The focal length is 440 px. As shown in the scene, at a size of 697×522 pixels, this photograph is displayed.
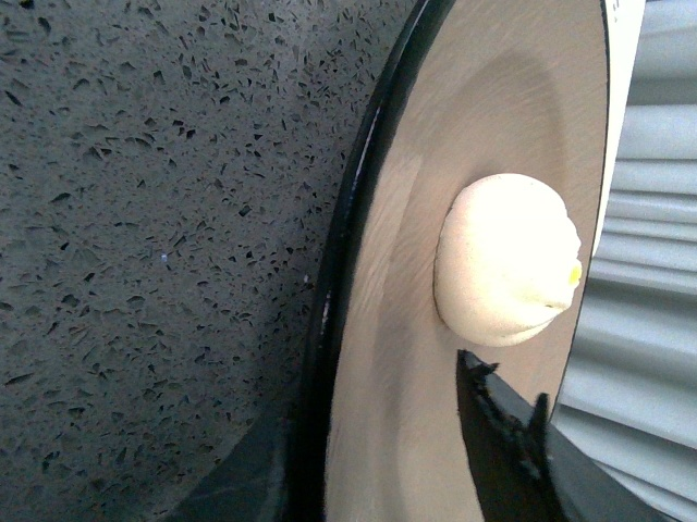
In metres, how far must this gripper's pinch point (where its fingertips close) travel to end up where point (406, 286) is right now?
0.04

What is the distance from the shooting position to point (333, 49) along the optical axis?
0.387 feet

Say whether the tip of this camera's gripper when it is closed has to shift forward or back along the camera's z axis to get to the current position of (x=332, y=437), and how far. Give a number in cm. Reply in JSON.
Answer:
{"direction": "back", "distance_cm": 3.4}

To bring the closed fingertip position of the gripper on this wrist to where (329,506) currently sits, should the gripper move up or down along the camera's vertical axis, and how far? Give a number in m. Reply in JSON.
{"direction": "down", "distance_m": 0.016}

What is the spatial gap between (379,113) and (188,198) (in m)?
0.05

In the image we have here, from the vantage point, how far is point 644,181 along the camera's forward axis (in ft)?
1.66

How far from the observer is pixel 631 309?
55.4cm

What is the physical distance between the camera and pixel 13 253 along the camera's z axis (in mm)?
69

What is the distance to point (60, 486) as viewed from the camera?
0.08 metres

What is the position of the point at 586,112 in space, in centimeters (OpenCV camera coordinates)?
(9.8, -6.4, 17.7)

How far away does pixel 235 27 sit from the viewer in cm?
9.4

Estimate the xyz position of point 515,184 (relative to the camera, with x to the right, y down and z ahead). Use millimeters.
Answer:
(51, -25, 131)

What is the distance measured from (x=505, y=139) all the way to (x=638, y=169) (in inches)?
18.07

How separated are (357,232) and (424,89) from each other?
3.1cm

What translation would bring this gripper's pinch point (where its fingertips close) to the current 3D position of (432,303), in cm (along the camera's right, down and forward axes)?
(2.1, -1.0, 4.7)

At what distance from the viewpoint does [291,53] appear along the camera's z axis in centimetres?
10.7

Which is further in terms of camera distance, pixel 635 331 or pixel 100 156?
pixel 635 331

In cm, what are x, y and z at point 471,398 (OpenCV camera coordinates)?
(2.5, 2.7, 8.8)

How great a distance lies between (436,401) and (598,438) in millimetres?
563

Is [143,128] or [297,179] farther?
[297,179]

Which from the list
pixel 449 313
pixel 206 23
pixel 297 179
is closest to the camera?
pixel 206 23

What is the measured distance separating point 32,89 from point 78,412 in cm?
5.8

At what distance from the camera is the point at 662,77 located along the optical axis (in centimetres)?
49.7

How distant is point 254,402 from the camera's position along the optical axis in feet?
0.39

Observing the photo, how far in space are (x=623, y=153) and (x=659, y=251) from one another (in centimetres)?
12.4

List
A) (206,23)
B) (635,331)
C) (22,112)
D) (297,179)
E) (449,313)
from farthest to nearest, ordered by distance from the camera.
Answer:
(635,331) > (449,313) > (297,179) > (206,23) > (22,112)
